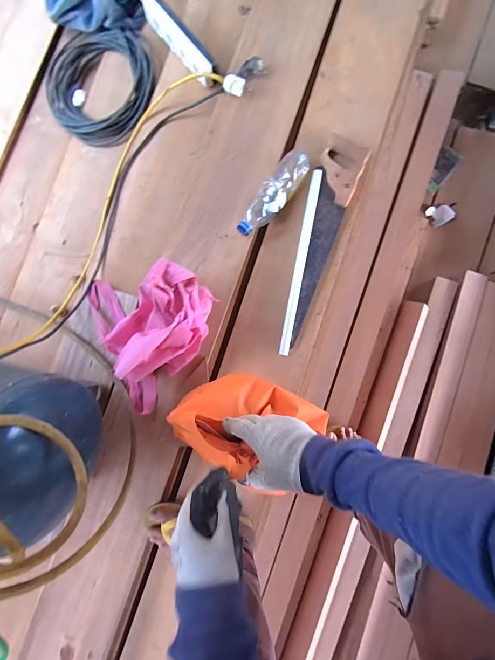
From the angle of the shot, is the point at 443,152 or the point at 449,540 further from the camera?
the point at 443,152

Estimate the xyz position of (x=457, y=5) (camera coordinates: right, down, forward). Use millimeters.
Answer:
(734, -1133, 1207)

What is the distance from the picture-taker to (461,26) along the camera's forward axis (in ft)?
3.951

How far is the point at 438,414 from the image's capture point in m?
1.033

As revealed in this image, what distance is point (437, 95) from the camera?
106.9 centimetres

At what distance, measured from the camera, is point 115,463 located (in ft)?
2.674

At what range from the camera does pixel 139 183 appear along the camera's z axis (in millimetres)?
861

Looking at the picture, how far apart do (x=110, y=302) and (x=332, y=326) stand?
0.608 metres

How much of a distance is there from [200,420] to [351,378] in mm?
626

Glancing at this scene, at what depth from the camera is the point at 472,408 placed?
1.010 m

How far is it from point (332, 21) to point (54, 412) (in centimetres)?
107.4

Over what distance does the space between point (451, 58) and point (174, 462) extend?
156.9cm

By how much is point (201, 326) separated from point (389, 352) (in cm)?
63.1

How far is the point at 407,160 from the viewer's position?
1063 millimetres

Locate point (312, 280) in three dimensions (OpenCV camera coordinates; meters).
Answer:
(0.148, -0.113, 0.788)

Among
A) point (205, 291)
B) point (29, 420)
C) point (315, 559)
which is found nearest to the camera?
point (29, 420)

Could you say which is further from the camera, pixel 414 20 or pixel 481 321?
pixel 481 321

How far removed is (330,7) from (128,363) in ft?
3.216

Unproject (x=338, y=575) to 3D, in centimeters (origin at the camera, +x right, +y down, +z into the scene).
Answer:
(27.1, 73.2, 103.0)

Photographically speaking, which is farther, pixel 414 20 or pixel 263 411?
pixel 414 20

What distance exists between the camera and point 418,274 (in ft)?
3.586

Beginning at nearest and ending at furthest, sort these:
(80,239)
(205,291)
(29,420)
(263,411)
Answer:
(29,420) < (263,411) < (205,291) < (80,239)

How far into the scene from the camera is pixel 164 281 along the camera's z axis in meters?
0.721
